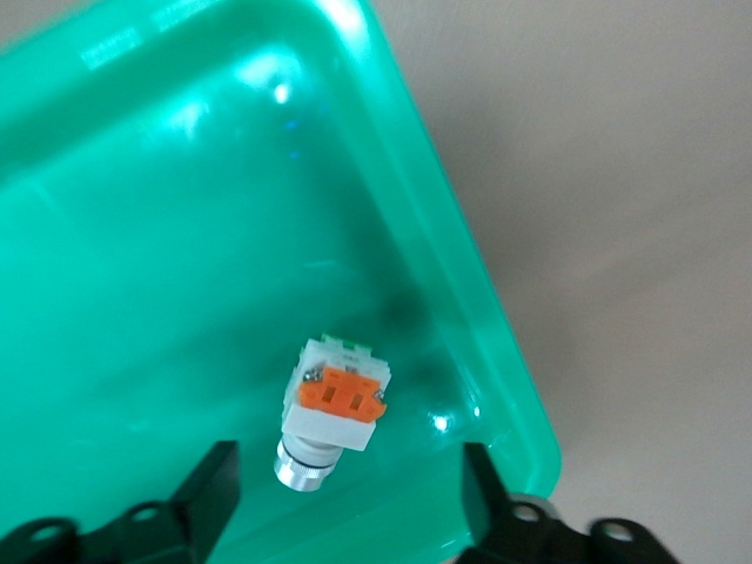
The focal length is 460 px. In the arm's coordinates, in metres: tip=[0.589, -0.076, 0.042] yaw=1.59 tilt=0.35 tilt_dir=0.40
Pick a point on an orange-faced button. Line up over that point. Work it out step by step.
Orange-faced button: pixel (336, 401)
Spot straight below the gripper: (347, 425)
Offset right in the picture ≈ -0.004 m
Offset up in the picture ≈ 0.011 m
Picture right, in the arm's axes = (cos(yaw), sin(yaw)) = (cos(1.59), sin(1.59)) = (-0.019, 1.000)
Picture up, in the arm's axes = (-sin(yaw), cos(yaw)) = (-1.000, -0.019)
Move = offset right * picture right + offset up * picture up = -0.004 * (-0.019, 1.000) + 0.011 * (-1.000, -0.019) = (-0.011, -0.004) m
Goal = tip + move = (0.589, -0.076) + (-0.011, -0.004) = (0.578, -0.080) m
Length of the move = sqrt((-0.011)^2 + (-0.004)^2) = 0.012 m
Lined up already (within 0.02 m)? 0.012 < 0.02, so yes
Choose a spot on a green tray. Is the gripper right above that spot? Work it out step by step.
Green tray: pixel (176, 234)
Spot straight below the gripper: (347, 425)
Offset right in the picture ≈ -0.061 m
Offset up in the picture ≈ 0.072 m
Picture right, in the arm's axes = (cos(yaw), sin(yaw)) = (cos(1.59), sin(1.59)) = (-0.019, 1.000)
Picture up, in the arm's axes = (-sin(yaw), cos(yaw)) = (-1.000, -0.019)
Move = offset right * picture right + offset up * picture up = -0.061 * (-0.019, 1.000) + 0.072 * (-1.000, -0.019) = (-0.071, -0.062) m
Goal = tip + move = (0.589, -0.076) + (-0.071, -0.062) = (0.518, -0.138) m
Length of the move = sqrt((-0.071)^2 + (-0.062)^2) = 0.094 m
Lined up (within 0.02 m)? 0.094 >= 0.02, so no
